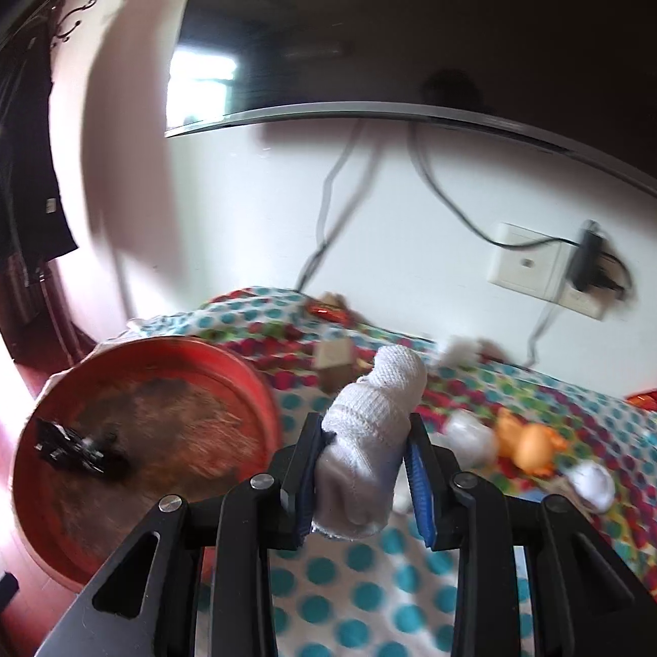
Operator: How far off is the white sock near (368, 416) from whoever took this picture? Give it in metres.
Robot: about 0.108 m
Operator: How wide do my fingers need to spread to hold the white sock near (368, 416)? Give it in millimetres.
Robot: about 30 mm
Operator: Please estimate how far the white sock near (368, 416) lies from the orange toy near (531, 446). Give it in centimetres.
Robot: about 24.0 cm
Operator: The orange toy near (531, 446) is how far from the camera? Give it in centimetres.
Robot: about 26.5 cm
